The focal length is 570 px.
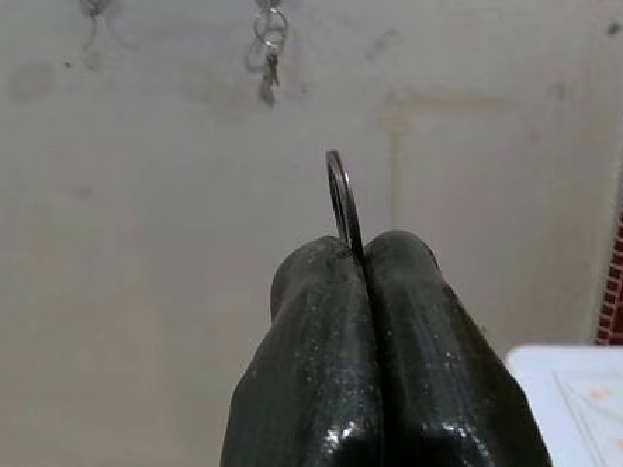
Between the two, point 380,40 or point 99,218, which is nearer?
point 380,40

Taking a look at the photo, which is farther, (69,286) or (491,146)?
(69,286)

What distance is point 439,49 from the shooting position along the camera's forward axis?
28.71 inches

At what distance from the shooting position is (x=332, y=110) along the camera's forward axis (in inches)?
30.68

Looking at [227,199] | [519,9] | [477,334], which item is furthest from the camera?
[227,199]

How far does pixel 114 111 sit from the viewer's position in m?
0.826

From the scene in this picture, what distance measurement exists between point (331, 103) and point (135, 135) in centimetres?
29.2

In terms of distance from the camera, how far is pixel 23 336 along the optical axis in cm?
98.9

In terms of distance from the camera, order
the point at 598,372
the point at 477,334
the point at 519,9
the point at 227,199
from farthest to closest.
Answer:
the point at 227,199, the point at 519,9, the point at 598,372, the point at 477,334

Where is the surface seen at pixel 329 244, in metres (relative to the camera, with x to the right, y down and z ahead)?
(0.003, 0.002, 0.096)

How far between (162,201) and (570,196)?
58.8 cm

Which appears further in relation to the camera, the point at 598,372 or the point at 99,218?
the point at 99,218

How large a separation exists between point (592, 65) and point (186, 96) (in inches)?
21.16

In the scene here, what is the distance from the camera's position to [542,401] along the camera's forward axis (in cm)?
35.7

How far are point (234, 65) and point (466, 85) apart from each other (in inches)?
12.27

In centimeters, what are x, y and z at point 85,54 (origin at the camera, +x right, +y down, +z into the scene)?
(-32.0, -25.3, 80.2)

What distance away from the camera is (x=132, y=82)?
2.645 feet

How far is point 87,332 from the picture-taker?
3.164ft

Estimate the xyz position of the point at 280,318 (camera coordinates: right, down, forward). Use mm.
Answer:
(-4, 11, 74)

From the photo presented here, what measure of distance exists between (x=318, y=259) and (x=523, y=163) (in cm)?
74.8

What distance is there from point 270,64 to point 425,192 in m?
0.278

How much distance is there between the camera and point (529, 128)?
0.751m

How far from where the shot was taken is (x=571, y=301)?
833 millimetres
